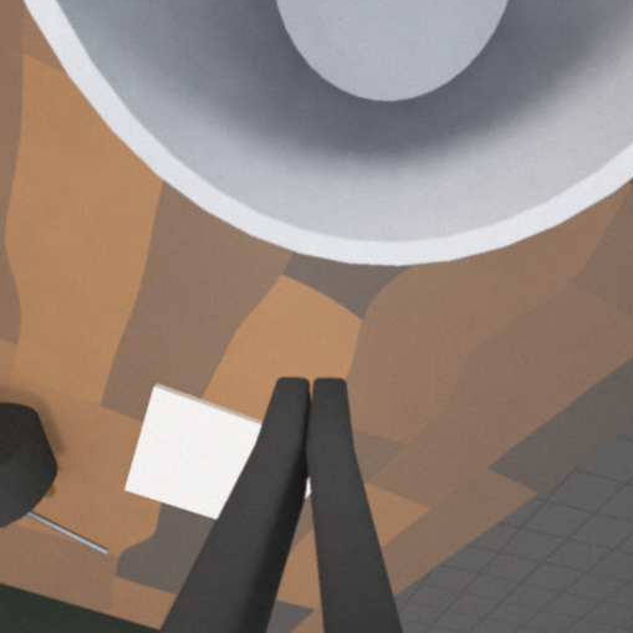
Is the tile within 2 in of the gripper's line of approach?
no

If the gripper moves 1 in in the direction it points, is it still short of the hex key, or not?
yes

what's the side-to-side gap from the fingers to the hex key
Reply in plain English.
From here, 7.0 in to the left.

